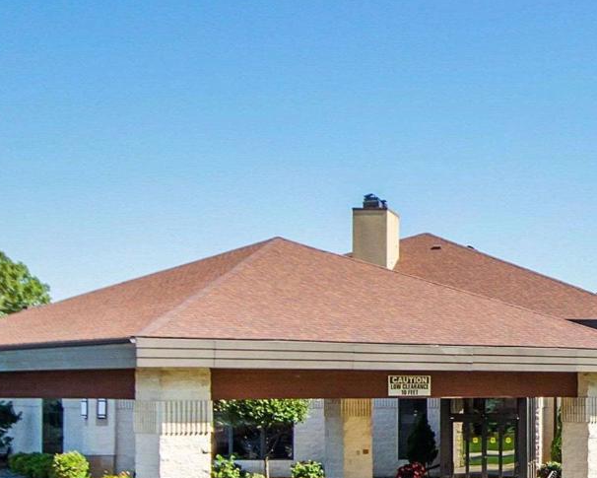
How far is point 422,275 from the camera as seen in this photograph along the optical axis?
132ft

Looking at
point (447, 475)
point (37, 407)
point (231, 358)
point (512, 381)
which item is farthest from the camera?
point (37, 407)

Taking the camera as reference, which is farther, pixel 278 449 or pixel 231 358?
pixel 278 449

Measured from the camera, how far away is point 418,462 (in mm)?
37893

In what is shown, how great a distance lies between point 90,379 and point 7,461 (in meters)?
27.4

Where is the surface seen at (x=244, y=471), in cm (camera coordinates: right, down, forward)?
(-187, 812, 3960)

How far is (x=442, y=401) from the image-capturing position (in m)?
36.3

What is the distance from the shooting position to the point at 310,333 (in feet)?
69.2

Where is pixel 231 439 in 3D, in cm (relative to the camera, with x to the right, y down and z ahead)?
(-240, 712, 4040)

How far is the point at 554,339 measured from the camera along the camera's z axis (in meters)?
24.6

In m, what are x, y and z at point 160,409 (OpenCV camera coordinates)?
(-2.39, 2.94, 19.67)

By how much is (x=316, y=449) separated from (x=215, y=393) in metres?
18.9

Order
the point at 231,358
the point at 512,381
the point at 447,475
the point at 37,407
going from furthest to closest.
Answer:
the point at 37,407
the point at 447,475
the point at 512,381
the point at 231,358

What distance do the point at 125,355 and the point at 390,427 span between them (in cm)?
2115

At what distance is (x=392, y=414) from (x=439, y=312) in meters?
14.7

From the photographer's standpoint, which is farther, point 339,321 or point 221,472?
point 221,472

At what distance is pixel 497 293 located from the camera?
126 feet

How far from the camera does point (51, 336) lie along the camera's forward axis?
75.6 ft

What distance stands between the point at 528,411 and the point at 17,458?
20.4 m

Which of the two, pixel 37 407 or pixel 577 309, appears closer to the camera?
pixel 577 309

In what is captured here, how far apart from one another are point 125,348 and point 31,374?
6087 millimetres

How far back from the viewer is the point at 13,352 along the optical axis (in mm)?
22385

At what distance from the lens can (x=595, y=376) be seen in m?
25.3
